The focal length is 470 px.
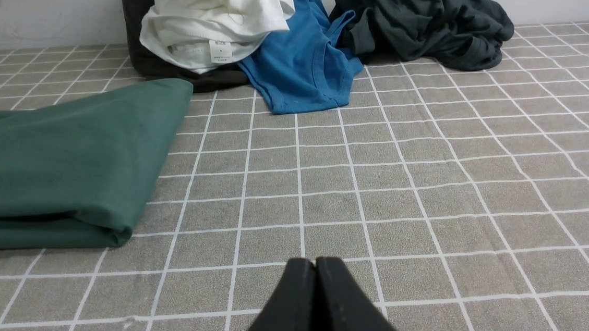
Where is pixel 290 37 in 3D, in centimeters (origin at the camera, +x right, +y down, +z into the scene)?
(-0.5, -16.3, 60.4)

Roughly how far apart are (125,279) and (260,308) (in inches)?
3.94

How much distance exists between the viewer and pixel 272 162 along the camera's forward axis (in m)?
0.448

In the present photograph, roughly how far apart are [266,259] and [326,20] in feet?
1.410

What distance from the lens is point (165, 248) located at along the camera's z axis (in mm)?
355

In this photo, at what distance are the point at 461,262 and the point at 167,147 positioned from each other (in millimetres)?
277

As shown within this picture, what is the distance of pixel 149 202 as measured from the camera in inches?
15.95

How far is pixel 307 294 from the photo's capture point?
0.093m

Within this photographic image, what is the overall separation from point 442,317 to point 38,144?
1.113 ft

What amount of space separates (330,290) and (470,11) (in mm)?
628

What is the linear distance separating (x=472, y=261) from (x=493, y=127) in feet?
0.665

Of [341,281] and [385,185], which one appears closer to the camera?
[341,281]

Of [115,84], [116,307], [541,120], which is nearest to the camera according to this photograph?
[116,307]

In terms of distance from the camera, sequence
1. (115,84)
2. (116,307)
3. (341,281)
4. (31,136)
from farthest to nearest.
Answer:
1. (115,84)
2. (31,136)
3. (116,307)
4. (341,281)

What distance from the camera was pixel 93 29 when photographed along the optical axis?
2.415ft

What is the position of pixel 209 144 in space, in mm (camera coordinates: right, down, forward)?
(-86, -21, 482)

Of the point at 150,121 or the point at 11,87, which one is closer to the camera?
the point at 150,121

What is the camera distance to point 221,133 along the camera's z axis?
500 millimetres

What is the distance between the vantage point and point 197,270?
0.335m

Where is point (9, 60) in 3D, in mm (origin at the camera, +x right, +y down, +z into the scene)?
(-423, -156, 711)

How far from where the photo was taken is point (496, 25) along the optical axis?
63.1 centimetres

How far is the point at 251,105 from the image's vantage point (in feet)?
1.814

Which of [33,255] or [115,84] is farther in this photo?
[115,84]
